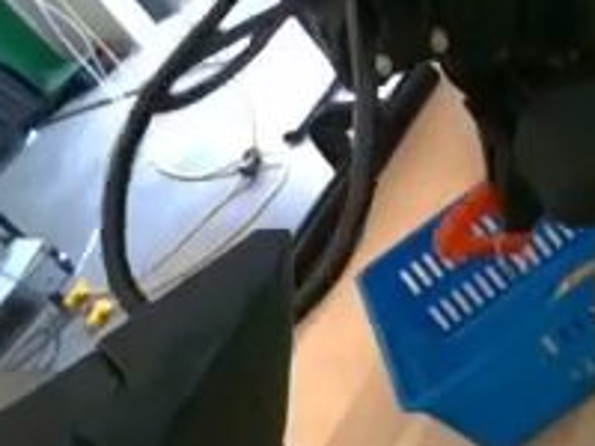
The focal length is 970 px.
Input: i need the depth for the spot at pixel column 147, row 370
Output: 7.3 cm
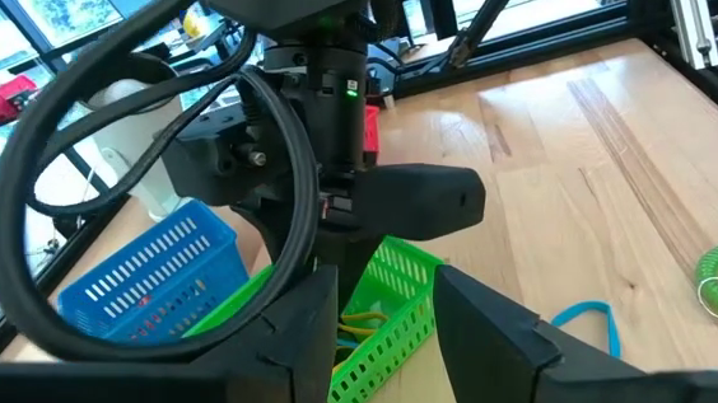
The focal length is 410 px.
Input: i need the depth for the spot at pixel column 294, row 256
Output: 11.8 cm
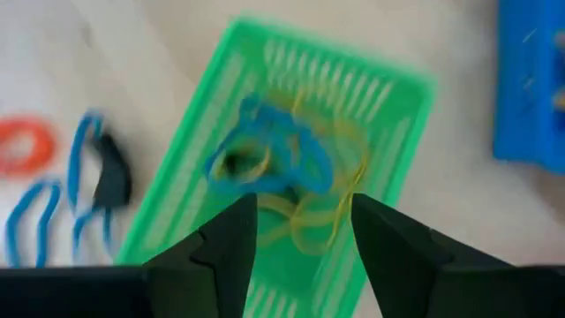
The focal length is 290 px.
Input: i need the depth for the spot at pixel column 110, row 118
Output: 21.7 cm
